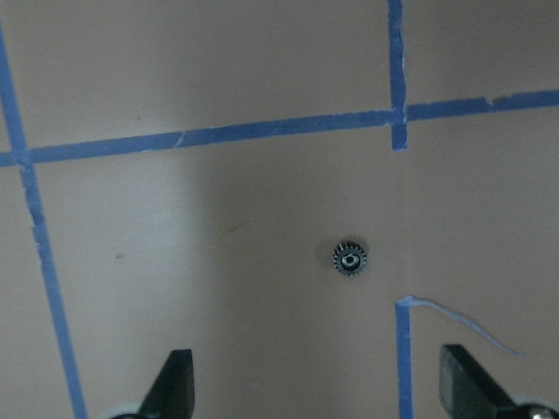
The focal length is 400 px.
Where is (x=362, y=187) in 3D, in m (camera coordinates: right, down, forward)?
(0.053, -0.016, 0.264)

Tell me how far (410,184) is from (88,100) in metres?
0.211

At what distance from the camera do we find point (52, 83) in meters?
0.251

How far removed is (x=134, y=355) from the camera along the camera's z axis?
29.2cm

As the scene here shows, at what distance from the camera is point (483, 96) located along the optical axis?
0.824 ft

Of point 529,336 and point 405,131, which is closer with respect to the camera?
point 405,131

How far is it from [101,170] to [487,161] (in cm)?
24.9

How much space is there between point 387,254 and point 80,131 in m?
0.215

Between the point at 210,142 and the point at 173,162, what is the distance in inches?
1.08

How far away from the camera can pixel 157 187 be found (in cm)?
26.5

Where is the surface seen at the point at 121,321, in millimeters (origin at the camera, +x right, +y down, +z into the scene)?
(-113, 78, 286)

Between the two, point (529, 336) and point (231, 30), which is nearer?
point (231, 30)

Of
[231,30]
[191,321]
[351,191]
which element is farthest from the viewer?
[191,321]

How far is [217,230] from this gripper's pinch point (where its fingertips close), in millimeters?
131

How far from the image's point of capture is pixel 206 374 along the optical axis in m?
0.295

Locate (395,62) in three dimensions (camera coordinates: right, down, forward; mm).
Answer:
(69, -91, 247)

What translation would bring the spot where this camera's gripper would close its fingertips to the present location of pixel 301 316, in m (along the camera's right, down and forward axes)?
(0.002, 0.017, 0.124)

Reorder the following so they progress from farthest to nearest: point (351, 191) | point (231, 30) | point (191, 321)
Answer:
point (191, 321)
point (351, 191)
point (231, 30)

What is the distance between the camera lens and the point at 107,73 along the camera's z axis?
24.9 centimetres

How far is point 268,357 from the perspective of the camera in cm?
29.2

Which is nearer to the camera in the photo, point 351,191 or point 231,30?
point 231,30

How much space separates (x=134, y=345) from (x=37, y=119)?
165 millimetres

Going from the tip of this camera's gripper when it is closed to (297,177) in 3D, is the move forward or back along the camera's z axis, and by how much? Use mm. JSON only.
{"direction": "forward", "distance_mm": 103}

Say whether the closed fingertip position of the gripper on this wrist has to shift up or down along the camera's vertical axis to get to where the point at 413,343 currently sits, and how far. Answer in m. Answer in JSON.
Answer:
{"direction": "down", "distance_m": 0.037}

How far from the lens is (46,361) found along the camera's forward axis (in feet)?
0.962

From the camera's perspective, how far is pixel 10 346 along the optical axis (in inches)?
11.44

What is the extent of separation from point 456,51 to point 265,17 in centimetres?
11.7
